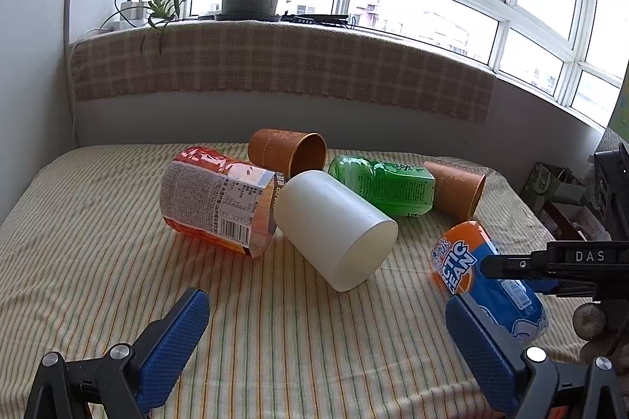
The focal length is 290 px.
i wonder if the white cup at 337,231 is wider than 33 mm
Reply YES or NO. YES.
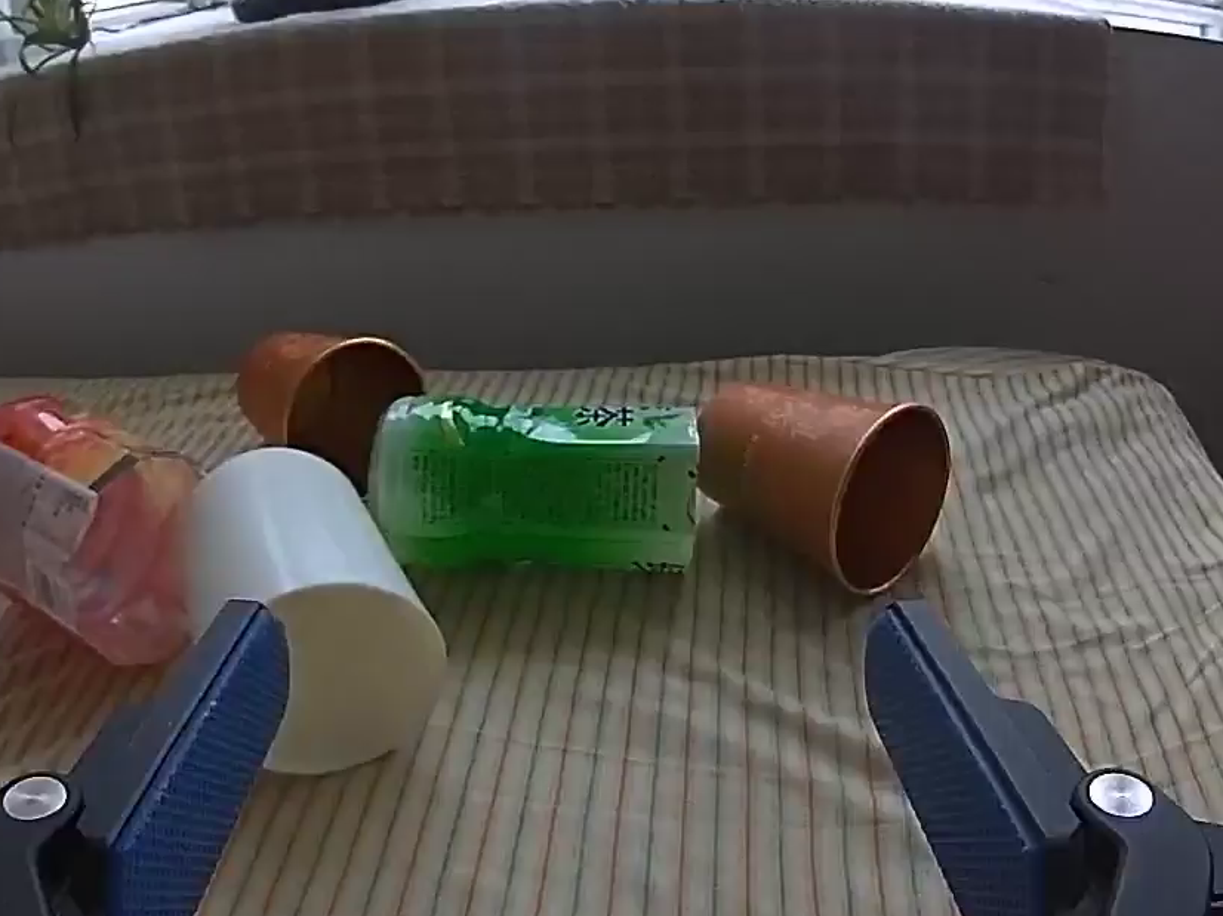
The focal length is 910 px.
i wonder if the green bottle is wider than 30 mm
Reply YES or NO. YES.
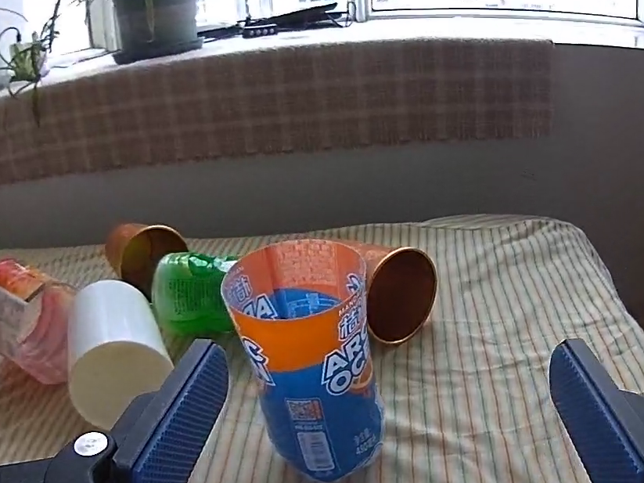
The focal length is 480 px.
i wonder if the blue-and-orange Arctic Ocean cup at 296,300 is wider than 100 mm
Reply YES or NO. NO.
